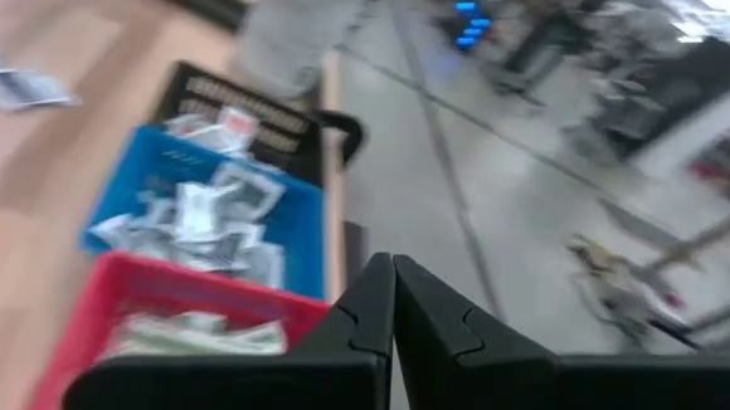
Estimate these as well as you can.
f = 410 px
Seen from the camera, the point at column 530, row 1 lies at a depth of 430 centimeters.
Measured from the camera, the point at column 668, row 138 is 461 centimeters away.
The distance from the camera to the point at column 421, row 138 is 275 centimeters.
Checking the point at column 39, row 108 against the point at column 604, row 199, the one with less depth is the point at column 39, row 108.
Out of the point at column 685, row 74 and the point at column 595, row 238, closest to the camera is the point at column 595, row 238.
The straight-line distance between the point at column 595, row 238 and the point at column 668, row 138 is 223 centimeters.
